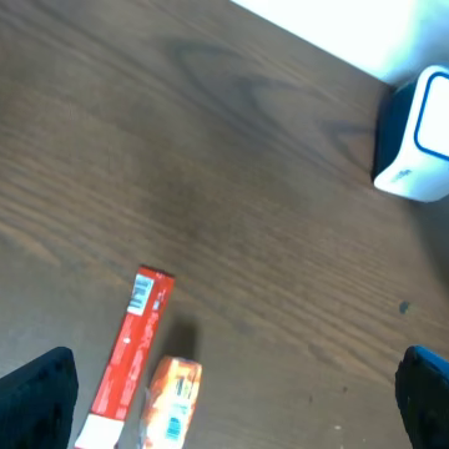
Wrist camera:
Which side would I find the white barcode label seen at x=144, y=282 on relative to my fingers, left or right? Easy: left.
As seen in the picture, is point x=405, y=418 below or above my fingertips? Point x=405, y=418 appears below the fingertips in the picture.
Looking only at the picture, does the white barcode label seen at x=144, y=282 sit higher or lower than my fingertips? The white barcode label seen at x=144, y=282 is higher in the picture.
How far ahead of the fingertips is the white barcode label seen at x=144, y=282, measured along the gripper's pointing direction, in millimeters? About 225 millimeters, forward only.
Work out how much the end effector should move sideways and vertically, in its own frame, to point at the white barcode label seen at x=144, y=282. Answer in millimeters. It's 76 millimeters left and 129 millimeters down.
